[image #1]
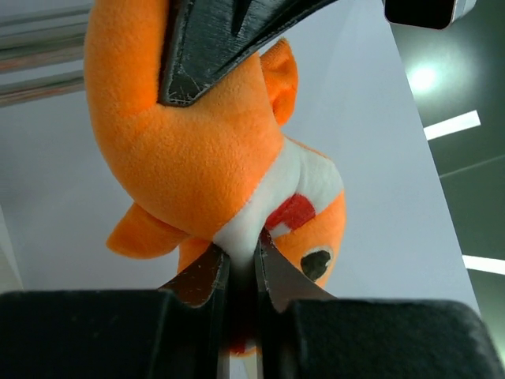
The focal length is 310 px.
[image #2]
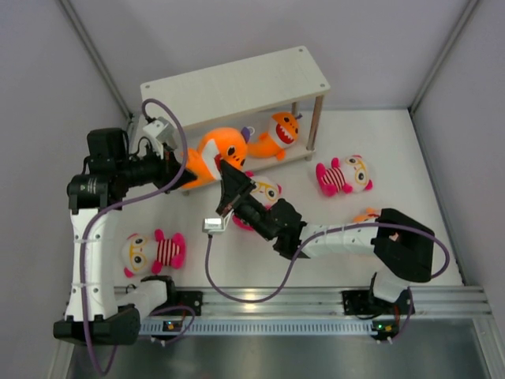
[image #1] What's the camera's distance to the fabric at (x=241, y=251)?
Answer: 111mm.
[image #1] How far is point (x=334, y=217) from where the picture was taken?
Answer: 144mm.
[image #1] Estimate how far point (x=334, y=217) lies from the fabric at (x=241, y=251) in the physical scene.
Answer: 55mm.
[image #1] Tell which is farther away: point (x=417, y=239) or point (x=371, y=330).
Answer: Point (x=417, y=239).
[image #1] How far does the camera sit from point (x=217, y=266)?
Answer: 95mm.
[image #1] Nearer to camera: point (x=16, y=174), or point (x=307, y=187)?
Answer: Point (x=307, y=187).
